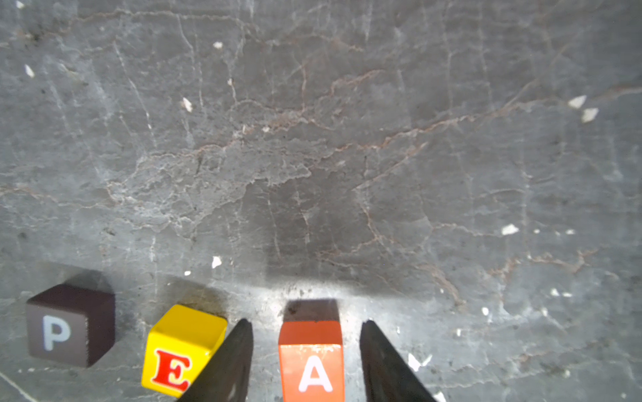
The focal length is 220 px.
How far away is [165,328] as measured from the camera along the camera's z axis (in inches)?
3.95

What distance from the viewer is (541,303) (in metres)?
0.105

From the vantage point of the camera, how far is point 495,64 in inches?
3.50

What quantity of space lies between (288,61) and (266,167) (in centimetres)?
4.1

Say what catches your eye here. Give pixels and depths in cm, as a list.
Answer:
- block [311,362]: 9.6 cm

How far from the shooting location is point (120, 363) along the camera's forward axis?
122 mm

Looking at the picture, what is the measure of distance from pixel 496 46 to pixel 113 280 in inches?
7.78

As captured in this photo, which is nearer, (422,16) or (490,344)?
(422,16)

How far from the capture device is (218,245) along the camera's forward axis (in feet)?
0.353

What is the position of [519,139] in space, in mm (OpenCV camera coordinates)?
(87, -24, 93)

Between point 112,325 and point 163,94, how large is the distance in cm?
11.1

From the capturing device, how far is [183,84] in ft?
0.313

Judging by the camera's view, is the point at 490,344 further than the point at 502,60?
Yes

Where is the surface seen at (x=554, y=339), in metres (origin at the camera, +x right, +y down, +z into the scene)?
(0.118, 0.062, 0.108)

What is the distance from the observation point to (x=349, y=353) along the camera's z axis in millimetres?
114

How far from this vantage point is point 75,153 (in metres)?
0.103

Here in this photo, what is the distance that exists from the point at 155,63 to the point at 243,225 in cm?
7.3
